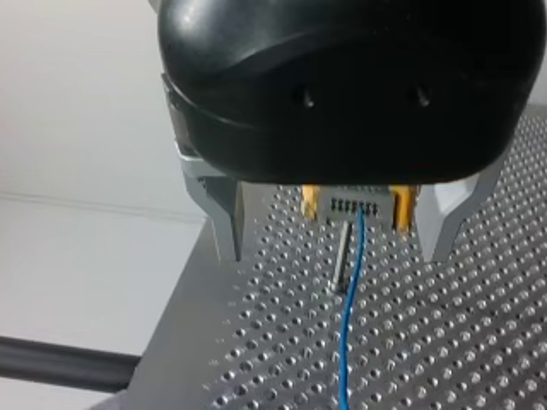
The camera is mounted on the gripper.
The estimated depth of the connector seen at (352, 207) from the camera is 321 millimetres.
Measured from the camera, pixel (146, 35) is 1388 millimetres away.
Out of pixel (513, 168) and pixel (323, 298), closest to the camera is pixel (323, 298).
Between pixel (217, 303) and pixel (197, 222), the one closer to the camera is pixel (217, 303).
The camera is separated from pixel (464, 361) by 375 millimetres.
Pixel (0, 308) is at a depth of 1341 millimetres.
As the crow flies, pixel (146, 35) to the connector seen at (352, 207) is 1218 millimetres.
